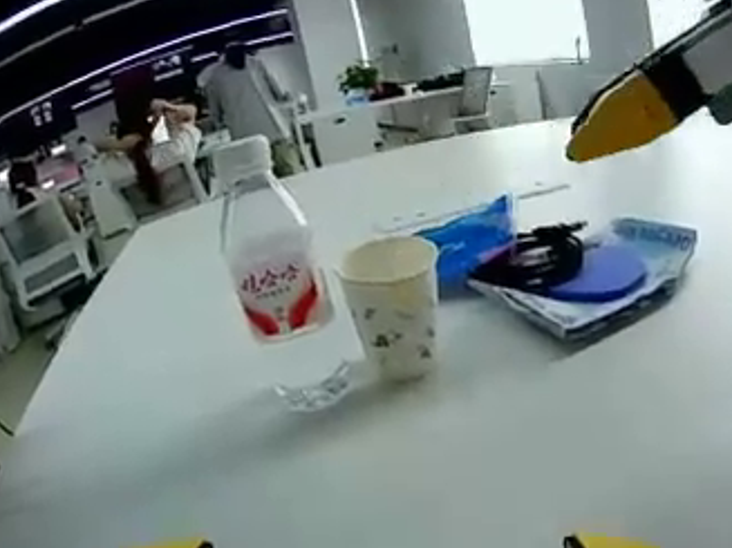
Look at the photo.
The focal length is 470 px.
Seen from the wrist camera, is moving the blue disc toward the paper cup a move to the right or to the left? left
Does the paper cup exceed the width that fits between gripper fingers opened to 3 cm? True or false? True
